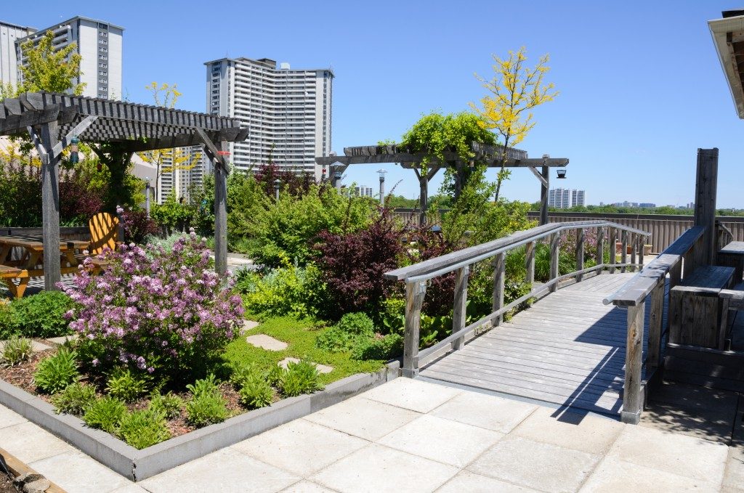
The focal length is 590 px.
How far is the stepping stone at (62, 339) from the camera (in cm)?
630.1
